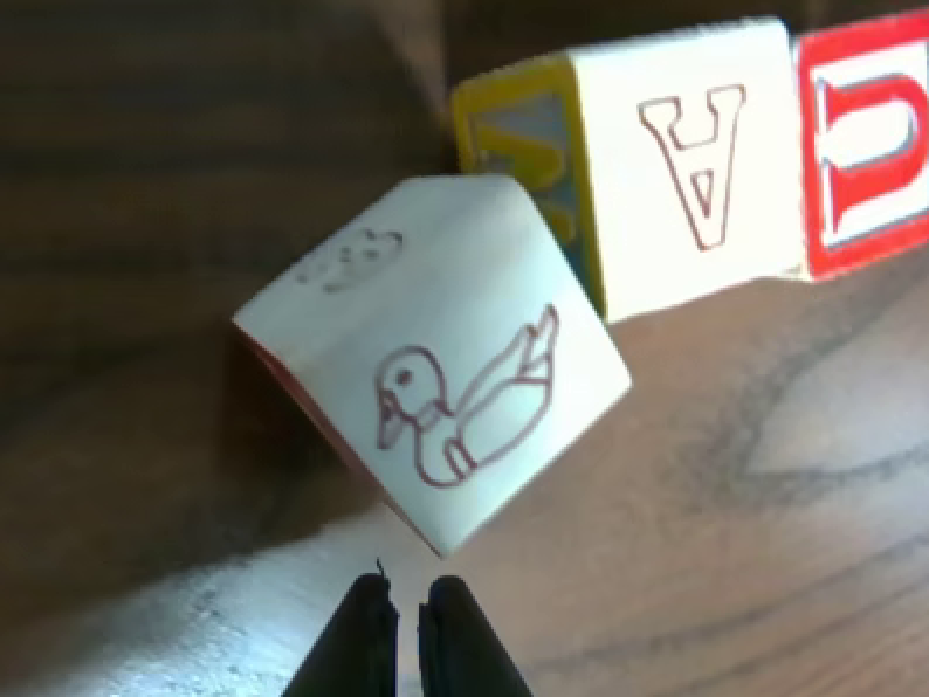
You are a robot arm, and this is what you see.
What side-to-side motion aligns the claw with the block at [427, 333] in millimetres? Right 3 mm.
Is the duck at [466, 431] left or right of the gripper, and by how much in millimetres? Right 7 mm.
